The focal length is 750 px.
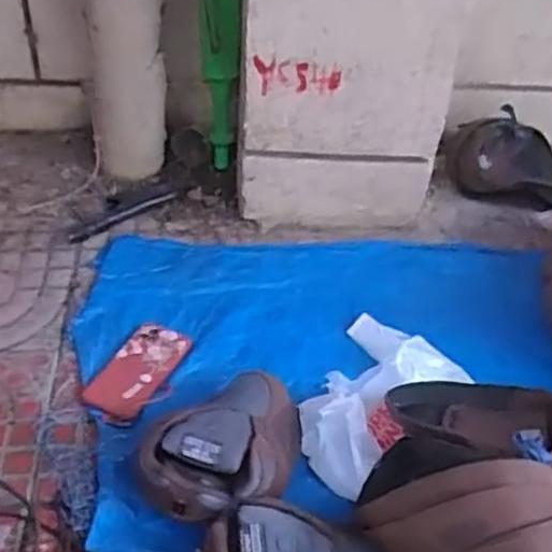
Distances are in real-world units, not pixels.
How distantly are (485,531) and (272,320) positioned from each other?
53.7 centimetres

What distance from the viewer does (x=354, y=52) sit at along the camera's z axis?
3.556 feet

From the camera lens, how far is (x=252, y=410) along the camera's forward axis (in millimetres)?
875

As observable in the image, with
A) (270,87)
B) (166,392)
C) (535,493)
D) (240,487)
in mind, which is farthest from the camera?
(270,87)

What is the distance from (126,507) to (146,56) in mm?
743

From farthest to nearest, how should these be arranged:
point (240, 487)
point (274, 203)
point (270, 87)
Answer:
point (274, 203)
point (270, 87)
point (240, 487)

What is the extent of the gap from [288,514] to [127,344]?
1.292 feet

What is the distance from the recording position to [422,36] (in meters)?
1.071

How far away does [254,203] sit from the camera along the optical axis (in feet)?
4.118

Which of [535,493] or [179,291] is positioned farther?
[179,291]

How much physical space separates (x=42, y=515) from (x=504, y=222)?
914 millimetres

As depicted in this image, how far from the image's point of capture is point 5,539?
805 mm

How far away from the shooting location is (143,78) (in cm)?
126.9

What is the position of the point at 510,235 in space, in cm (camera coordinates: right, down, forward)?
(41.2, -6.7, 132.6)

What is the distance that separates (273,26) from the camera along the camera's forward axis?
1058mm

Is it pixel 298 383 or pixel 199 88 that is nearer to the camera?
pixel 298 383

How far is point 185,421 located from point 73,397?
224 mm

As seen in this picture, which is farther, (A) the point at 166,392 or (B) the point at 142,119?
(B) the point at 142,119

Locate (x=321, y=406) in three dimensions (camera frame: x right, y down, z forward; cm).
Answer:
(5.5, 16.2, 90.4)

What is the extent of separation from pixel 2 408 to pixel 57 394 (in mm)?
72

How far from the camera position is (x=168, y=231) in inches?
49.29

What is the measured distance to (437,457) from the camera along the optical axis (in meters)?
0.801

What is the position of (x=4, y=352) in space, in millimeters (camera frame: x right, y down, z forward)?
(-385, 111, 1050)
